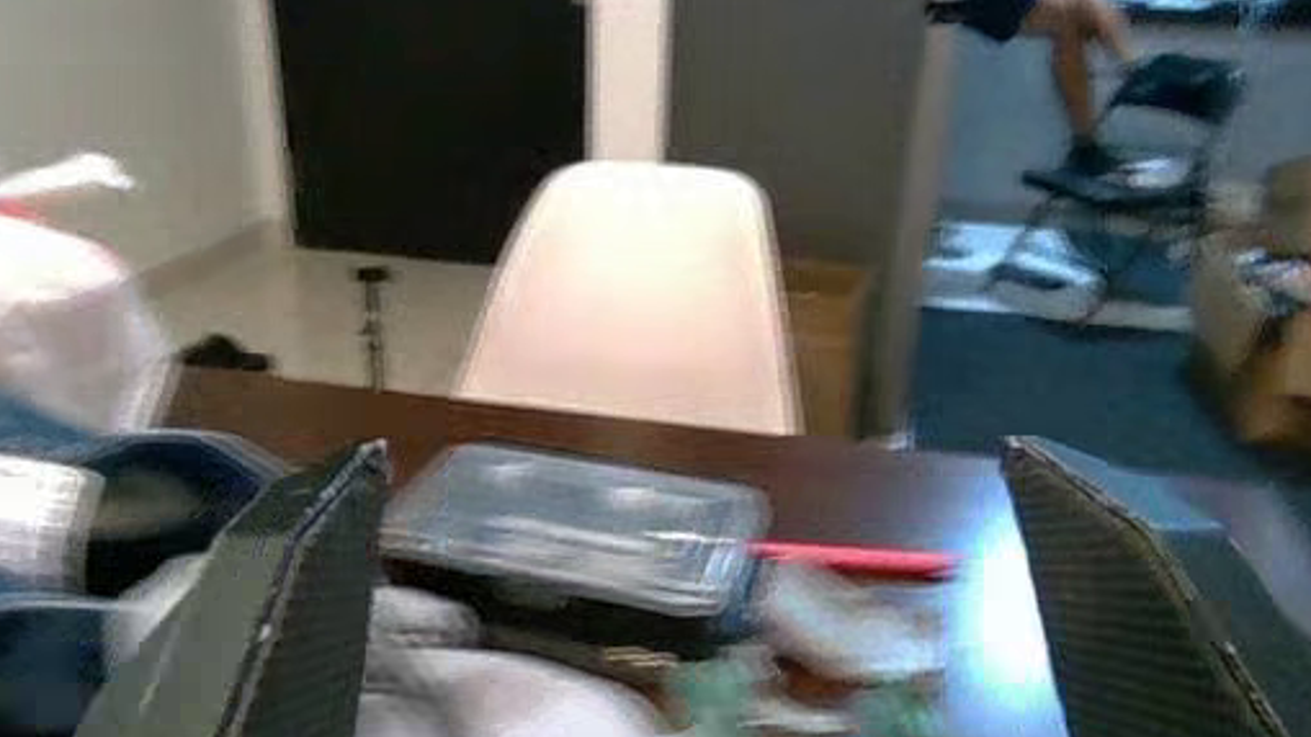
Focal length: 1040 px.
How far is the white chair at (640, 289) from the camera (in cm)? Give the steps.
Actual size ≈ 29.4 cm
Edges: (493, 273), (787, 306)
Size in the image = √((787 - 493)² + (306 - 273)²) = 296 px
Depth = focal length · actual size / size in the image = 1040 · 29.4 / 296 = 103.3 cm
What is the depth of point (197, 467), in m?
0.248
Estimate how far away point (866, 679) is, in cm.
40.2
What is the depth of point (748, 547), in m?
0.440
